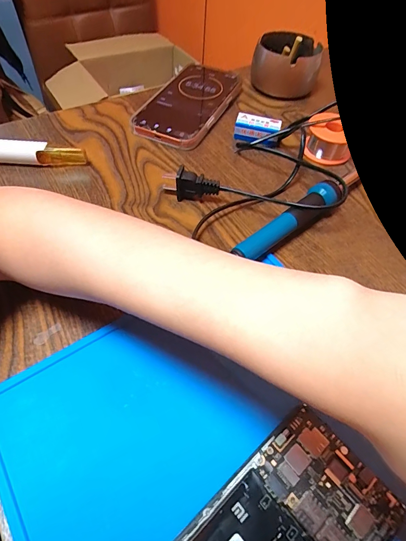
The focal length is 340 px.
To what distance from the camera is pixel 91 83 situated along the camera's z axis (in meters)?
0.94

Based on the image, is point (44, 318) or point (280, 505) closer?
point (280, 505)

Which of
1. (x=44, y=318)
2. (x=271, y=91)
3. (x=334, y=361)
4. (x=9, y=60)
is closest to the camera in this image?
(x=334, y=361)

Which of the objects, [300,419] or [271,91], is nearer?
[300,419]

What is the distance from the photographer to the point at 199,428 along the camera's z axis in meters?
0.21

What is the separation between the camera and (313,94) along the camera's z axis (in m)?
0.45

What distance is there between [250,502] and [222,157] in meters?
0.30

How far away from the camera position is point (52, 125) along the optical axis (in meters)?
0.38

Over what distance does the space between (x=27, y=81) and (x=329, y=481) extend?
1.64 metres

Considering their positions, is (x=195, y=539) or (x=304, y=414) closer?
(x=195, y=539)

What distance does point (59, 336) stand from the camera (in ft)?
0.76

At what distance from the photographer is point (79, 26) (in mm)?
1028

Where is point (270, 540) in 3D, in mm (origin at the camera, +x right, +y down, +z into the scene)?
(34, 134, 168)

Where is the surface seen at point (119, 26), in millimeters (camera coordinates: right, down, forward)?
(-272, -798, 1102)

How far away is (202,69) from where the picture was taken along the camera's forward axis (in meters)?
0.44

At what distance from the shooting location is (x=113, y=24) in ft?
3.49

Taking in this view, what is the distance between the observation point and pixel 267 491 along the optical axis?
177mm

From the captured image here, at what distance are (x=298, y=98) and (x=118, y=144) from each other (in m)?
0.25

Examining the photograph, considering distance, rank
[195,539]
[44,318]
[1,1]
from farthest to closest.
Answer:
[1,1] → [44,318] → [195,539]

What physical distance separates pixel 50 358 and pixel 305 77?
0.44m

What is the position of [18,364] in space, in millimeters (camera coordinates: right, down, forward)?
(-119, 61, 219)

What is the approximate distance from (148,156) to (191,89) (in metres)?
0.13
